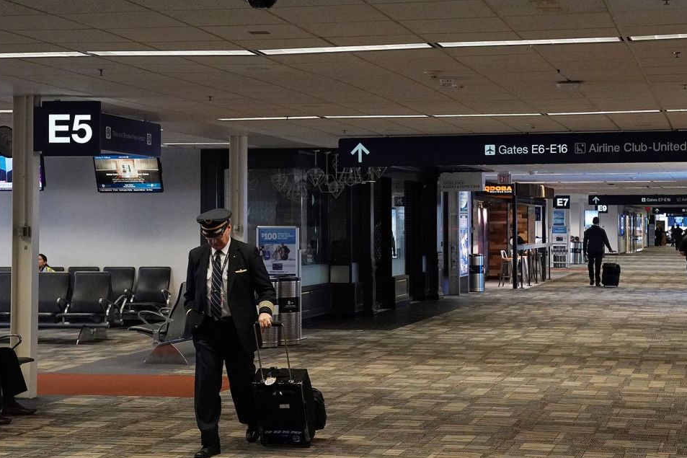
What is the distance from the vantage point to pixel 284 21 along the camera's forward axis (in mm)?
6343

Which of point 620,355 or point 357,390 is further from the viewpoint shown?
point 620,355

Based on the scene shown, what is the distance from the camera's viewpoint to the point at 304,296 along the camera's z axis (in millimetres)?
16052

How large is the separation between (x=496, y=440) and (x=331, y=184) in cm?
1034

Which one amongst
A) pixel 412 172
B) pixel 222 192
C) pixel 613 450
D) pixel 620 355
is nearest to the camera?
pixel 613 450

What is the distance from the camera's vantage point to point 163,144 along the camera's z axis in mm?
15707

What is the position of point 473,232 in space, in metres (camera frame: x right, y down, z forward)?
(3.17, 0.09, 25.47)

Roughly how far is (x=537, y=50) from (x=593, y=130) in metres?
6.14

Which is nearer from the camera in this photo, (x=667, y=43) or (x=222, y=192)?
(x=667, y=43)

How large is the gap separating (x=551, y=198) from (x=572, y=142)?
69.4ft

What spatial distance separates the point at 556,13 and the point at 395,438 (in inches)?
118

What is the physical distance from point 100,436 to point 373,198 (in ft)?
36.1

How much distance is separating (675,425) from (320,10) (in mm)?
3937

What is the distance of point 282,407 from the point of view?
680 cm

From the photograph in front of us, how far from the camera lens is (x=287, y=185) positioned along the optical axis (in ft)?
53.2

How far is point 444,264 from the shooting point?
22101mm

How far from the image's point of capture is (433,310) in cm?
1848

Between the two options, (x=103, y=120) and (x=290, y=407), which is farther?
(x=103, y=120)

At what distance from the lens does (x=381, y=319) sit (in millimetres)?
16928

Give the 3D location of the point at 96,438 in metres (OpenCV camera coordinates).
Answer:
(-1.70, 1.44, 7.25)

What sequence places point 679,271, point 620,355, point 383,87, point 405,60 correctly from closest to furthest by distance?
point 405,60 < point 383,87 < point 620,355 < point 679,271

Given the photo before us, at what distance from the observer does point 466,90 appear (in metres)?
9.43

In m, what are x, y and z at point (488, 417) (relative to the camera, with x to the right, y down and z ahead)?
(1.09, 1.42, 7.90)
